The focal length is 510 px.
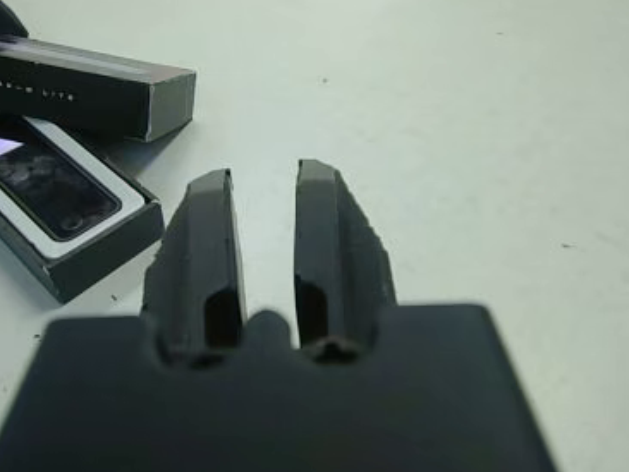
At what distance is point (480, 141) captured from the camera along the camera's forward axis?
268mm

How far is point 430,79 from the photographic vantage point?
0.990ft

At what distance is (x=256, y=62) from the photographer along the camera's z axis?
0.986ft

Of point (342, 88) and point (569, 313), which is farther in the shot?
point (342, 88)

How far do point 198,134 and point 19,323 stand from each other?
121 millimetres

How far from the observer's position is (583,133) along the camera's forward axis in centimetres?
27.9

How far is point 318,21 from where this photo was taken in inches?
13.35

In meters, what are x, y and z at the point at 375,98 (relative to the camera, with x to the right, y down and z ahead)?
(0.034, -0.078, 0.286)

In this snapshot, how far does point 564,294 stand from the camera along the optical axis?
0.21m

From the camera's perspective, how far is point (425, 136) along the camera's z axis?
267 millimetres

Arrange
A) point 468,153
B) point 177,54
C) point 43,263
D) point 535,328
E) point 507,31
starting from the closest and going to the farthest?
point 43,263, point 535,328, point 468,153, point 177,54, point 507,31

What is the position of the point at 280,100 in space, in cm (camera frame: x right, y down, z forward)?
(-1.9, -7.5, 27.8)

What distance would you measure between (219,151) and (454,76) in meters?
0.15

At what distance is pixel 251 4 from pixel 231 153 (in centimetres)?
16.0

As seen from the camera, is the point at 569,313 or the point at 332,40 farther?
the point at 332,40

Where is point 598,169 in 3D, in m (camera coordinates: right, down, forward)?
(0.140, -0.034, 0.260)

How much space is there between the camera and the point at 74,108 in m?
0.22

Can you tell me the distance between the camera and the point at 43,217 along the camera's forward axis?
0.18m

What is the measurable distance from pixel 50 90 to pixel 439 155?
18.6 centimetres

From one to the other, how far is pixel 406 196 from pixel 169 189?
0.11m

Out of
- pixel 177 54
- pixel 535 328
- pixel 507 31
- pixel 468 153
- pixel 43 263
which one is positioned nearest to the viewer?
pixel 43 263

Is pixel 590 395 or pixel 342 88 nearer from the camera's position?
pixel 590 395

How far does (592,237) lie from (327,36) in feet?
0.64
